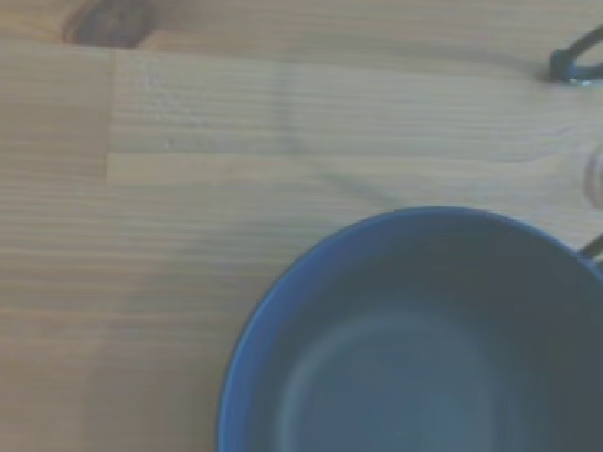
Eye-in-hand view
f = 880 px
The small round blue bowl at (444, 375) sits 28 cm from the camera.
The surface at (229, 80) sits 29 cm from the camera.
From the lens, the surface at (585, 313) is about 25 cm away.
From the look of it, the surface at (443, 179) is 30 cm from the camera.
Relative to the camera, the surface at (83, 216) sits at a depth of 28 cm.
The estimated distance from the surface at (216, 395) to the small round blue bowl at (444, 375) is 7 cm.
The depth of the surface at (62, 192) is 28 cm.
